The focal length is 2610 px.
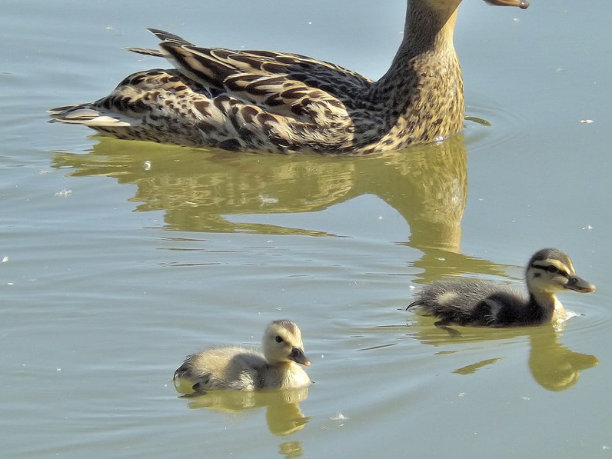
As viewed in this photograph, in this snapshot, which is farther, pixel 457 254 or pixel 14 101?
pixel 14 101

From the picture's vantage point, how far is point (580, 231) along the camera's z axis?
573 inches

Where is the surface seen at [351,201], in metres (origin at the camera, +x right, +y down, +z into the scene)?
(0.28, -0.17, 16.22)

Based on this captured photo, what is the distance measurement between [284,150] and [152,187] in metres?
1.46

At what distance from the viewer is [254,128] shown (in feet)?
58.8

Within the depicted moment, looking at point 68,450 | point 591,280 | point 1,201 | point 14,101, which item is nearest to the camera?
point 68,450

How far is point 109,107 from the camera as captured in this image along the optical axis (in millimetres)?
18138

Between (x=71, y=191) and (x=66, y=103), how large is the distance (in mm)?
2997

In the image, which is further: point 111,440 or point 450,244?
point 450,244

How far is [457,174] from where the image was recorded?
17088 mm

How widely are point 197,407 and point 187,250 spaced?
10.5ft

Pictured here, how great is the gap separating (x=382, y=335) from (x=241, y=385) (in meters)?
1.02

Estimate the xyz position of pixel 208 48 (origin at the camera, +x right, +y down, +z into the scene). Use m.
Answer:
(-0.70, -1.31, 18.90)

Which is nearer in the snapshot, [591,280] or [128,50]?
[591,280]

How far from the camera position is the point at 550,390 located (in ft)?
37.7

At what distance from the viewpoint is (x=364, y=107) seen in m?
18.0

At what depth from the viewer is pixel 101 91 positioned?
19.6 metres

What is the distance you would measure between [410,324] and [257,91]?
5517 mm

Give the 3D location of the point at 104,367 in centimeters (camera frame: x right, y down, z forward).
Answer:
(-92, 63, 1188)

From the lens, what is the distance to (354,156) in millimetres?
17886

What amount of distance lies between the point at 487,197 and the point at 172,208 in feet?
6.29

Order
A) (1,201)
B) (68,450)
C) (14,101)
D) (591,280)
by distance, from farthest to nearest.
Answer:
(14,101), (1,201), (591,280), (68,450)

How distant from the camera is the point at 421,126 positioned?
1818 cm
